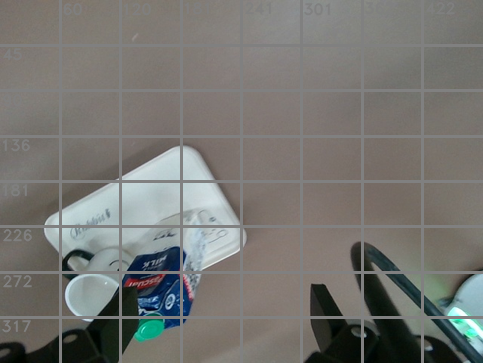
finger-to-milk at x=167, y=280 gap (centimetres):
18
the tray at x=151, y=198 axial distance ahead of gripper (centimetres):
34
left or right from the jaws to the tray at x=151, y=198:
left
